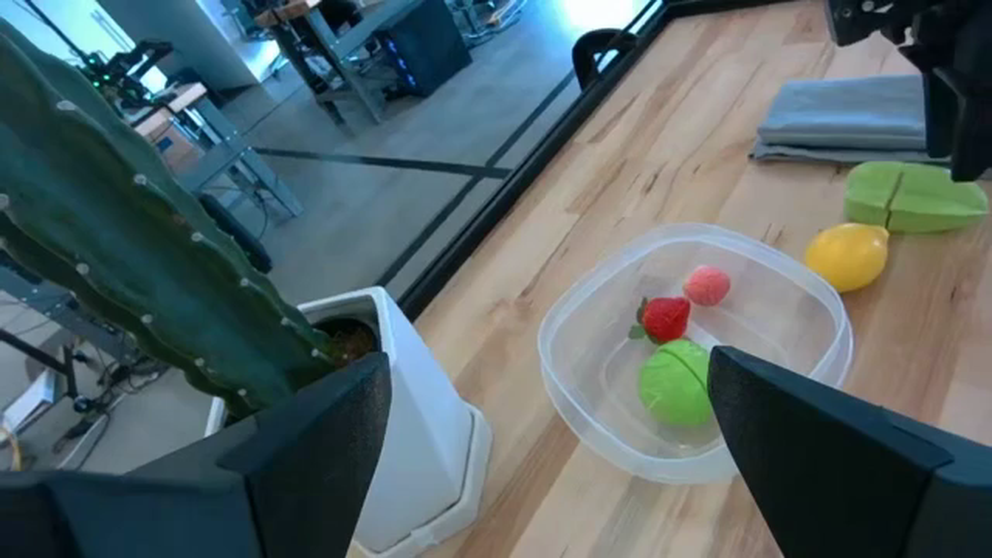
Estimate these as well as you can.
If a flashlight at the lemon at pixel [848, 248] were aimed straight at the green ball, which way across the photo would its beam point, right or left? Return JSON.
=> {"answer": "left"}
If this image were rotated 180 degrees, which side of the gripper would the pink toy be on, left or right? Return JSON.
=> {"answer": "left"}
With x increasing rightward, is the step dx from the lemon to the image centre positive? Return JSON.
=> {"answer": "no"}
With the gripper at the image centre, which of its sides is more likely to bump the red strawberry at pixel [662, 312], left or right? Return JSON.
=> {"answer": "right"}
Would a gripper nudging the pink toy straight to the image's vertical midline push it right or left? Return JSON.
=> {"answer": "left"}
